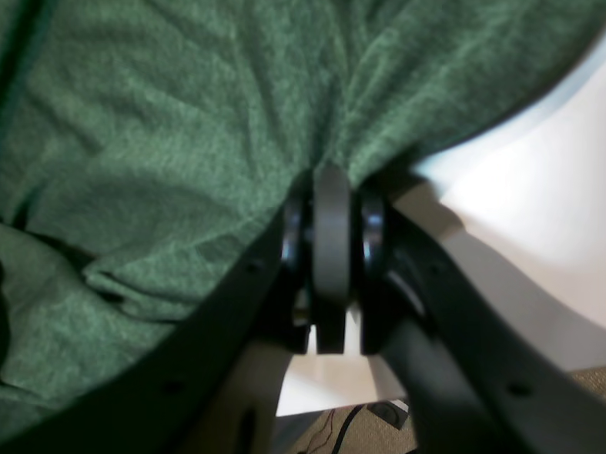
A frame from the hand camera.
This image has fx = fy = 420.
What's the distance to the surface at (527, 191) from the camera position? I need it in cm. About 9.9 cm.
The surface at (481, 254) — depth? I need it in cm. About 10.8 cm.
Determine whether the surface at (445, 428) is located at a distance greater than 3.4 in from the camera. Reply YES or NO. NO.
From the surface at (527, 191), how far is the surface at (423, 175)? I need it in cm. About 2.6 cm.
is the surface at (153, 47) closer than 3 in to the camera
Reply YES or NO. NO.
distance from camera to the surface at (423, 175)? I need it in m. About 0.107 m.
